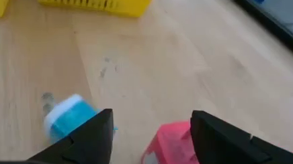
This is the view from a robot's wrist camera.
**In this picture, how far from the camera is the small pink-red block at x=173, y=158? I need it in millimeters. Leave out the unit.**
115

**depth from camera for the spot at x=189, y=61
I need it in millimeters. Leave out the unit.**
244

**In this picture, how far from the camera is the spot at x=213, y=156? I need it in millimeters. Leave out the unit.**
84

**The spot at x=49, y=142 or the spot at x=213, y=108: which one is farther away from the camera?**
spot at x=213, y=108

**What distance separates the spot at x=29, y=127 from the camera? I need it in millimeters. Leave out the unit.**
140

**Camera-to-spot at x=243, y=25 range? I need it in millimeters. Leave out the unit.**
351

